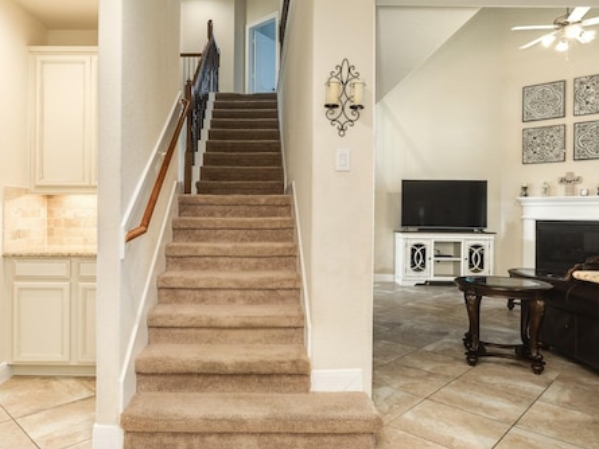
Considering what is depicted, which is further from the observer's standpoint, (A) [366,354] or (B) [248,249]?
(B) [248,249]

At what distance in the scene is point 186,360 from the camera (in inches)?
92.6

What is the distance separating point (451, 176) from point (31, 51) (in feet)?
22.0

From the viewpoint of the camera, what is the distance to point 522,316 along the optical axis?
391 cm

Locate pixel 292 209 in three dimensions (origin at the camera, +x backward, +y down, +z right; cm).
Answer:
(-369, -13, -7)

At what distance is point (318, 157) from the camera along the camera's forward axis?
2492 mm

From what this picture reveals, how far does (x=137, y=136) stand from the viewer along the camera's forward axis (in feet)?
7.80

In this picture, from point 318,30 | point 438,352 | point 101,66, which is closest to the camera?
point 101,66

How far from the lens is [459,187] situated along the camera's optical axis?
7.53m

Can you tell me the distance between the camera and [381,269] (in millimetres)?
7707

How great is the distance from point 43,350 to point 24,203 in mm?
1129

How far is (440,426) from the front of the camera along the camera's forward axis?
2514 millimetres

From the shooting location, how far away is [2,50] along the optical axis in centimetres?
278

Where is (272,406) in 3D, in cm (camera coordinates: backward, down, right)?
(-224, 95, -15)

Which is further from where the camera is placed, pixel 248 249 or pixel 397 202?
pixel 397 202

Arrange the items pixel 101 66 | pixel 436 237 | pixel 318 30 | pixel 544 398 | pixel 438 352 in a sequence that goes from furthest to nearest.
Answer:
pixel 436 237
pixel 438 352
pixel 544 398
pixel 318 30
pixel 101 66

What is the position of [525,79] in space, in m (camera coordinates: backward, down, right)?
(-7.53, -2.41, 3.70)

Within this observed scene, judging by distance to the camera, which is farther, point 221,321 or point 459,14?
point 459,14

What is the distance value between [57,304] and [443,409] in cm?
265

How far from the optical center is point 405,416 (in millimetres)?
2617

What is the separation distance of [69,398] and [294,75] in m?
3.12

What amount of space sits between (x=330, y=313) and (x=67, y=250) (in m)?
1.95

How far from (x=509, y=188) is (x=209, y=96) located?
5.27m
